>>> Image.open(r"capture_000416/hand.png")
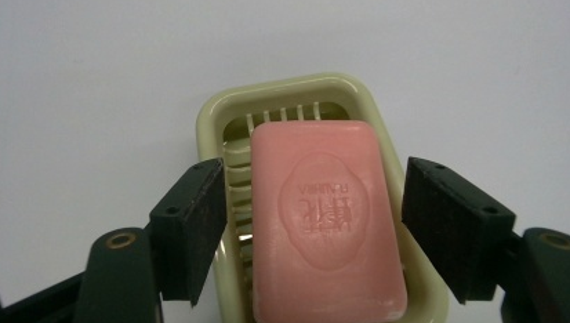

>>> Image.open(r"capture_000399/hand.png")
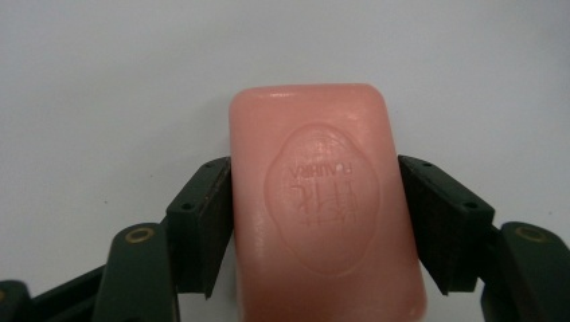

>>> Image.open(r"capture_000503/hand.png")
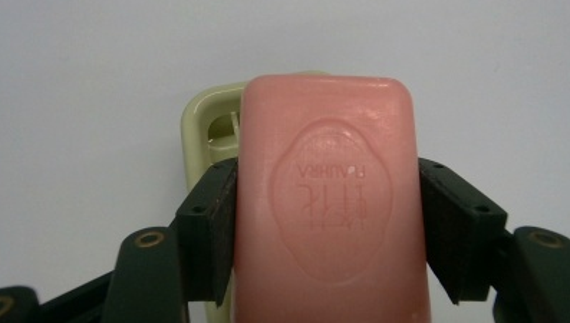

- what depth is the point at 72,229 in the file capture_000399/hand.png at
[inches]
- ~4.1 in
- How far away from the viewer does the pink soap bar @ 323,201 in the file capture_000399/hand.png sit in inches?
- ~3.0 in
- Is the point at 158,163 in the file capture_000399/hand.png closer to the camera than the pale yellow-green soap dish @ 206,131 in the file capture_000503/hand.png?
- Yes
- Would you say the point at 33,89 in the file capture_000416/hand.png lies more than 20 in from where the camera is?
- No
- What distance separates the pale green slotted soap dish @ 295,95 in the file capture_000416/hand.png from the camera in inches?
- ~5.8 in
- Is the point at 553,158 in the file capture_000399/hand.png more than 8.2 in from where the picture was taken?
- No
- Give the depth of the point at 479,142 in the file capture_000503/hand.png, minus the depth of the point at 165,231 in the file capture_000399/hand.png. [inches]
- 4.5 in
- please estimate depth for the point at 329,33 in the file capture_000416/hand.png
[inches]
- ~7.8 in
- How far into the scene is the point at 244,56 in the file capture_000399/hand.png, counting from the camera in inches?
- ~5.1 in
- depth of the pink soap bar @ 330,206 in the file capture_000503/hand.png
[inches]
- ~3.0 in
